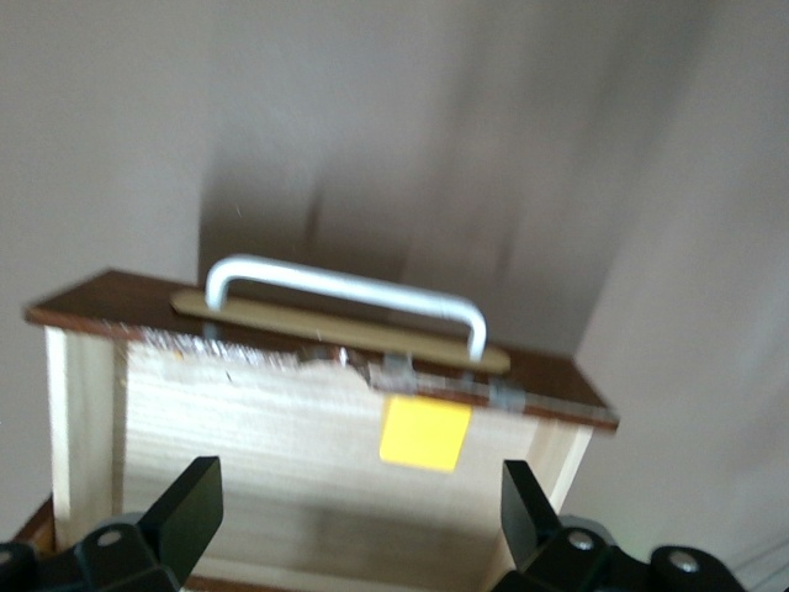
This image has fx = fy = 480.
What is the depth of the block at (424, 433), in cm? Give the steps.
Actual size ≈ 5.2 cm
Opposite edges: (382, 426), (463, 440)
Size in the image = √((463 − 382)² + (440 − 426)²) = 82 px
Depth = focal length × actual size ÷ size in the image = 480 × 5.2 ÷ 82 = 30.4 cm
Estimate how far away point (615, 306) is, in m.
0.436
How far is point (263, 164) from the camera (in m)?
0.389
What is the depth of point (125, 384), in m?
0.332
